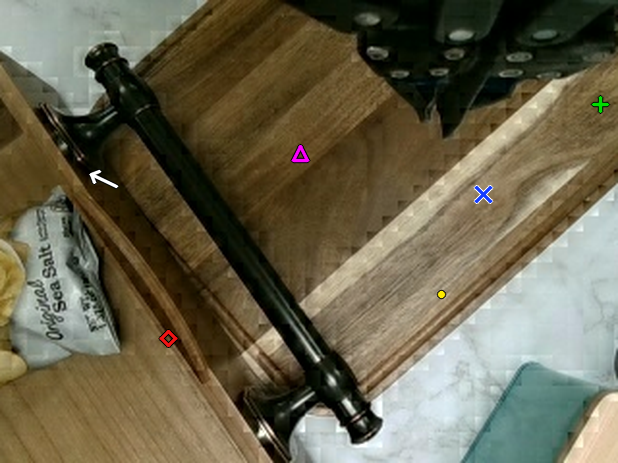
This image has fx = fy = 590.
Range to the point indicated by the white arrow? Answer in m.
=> 0.402
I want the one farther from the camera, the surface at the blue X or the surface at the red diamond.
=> surface at the blue X
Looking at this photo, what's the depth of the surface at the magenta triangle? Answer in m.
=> 0.456
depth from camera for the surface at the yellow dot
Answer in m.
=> 0.443
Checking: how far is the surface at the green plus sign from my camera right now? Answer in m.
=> 0.447
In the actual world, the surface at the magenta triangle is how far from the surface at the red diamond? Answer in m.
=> 0.178
